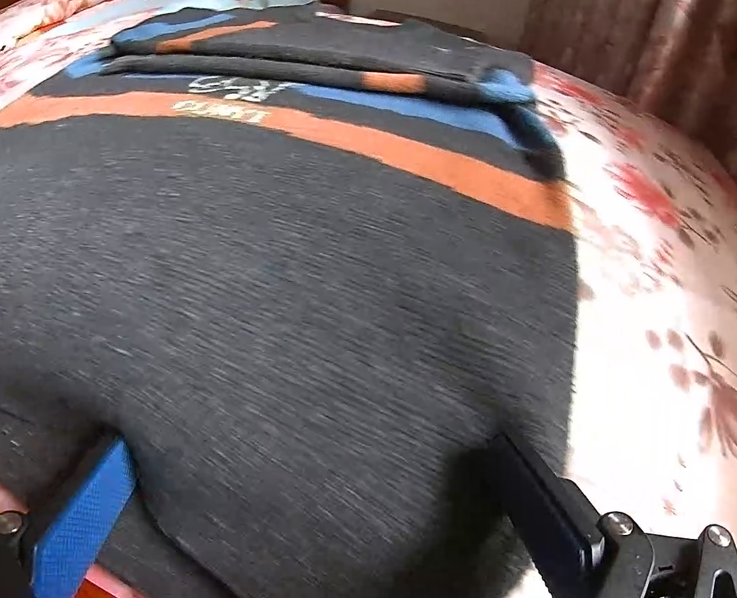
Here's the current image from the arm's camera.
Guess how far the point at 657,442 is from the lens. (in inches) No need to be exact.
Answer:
5 inches, roughly.
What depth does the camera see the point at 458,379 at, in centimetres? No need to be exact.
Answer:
About 13 centimetres.
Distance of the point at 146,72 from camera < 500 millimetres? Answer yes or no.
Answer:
Yes
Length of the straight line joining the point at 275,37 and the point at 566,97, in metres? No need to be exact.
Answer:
About 0.31 metres, straight-line.
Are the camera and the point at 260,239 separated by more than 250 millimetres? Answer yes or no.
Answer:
No
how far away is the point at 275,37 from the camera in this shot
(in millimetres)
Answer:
292 millimetres or so.
